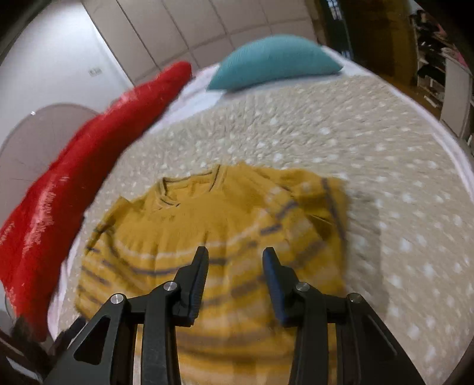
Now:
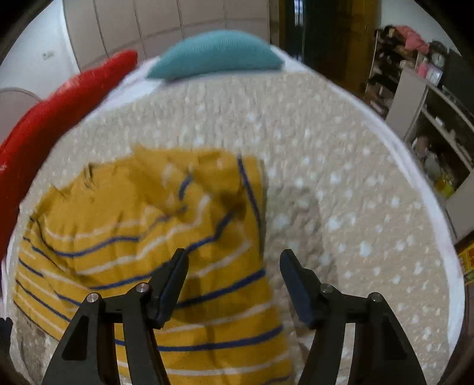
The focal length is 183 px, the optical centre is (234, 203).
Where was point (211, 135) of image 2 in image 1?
[289, 150]
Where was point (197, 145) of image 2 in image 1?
[276, 161]
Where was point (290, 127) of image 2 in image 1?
[363, 141]
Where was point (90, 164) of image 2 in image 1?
[164, 179]
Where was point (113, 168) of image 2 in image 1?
[191, 184]
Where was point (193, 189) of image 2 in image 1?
moved
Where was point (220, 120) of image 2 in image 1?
[295, 135]
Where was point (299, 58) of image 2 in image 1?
[348, 55]
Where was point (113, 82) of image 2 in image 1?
[171, 94]
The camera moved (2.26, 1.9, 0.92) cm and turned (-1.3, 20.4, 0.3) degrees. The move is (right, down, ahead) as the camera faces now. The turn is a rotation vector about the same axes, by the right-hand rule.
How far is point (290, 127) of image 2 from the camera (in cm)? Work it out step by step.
Same point in image 1: (363, 141)
Lens distortion: too large to triangulate
Estimated depth ≈ 26.7 cm
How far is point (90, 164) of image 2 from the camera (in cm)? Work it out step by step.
Same point in image 1: (164, 179)
Lens distortion: too large to triangulate
Estimated depth ≈ 26.0 cm
